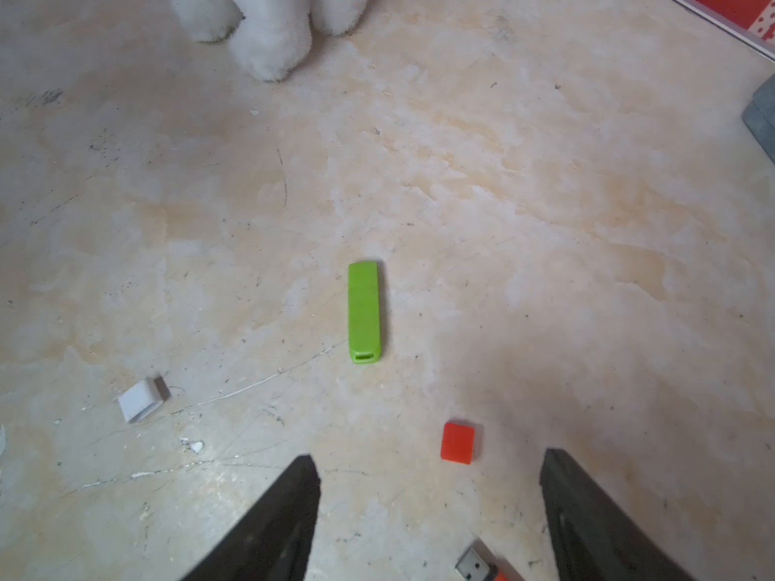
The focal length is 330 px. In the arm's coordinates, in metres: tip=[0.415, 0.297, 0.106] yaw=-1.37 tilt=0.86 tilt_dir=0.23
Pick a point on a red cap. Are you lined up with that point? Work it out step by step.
Red cap: at (458, 443)
Going straight down, the gripper lands at: (432, 461)
Gap right in the picture: about 0.014 m
Gap up in the picture: about 0.008 m
Picture right, in the arm's axes = (cos(yaw), sin(yaw)) = (cos(-1.37), sin(-1.37)) = (0.199, -0.980)
Picture up, in the arm's axes = (-sin(yaw), cos(yaw)) = (0.980, 0.199)
Move = gap right * picture right + gap up * picture up = 0.014 * (0.199, -0.980) + 0.008 * (0.980, 0.199) = (0.011, -0.012) m
New position = tip + move = (0.415, 0.297) + (0.011, -0.012) = (0.426, 0.285) m
Distance to move = sqrt(0.011^2 + (-0.012)^2) = 0.016 m
Lined up (within 0.02 m)? 0.016 < 0.02, so yes
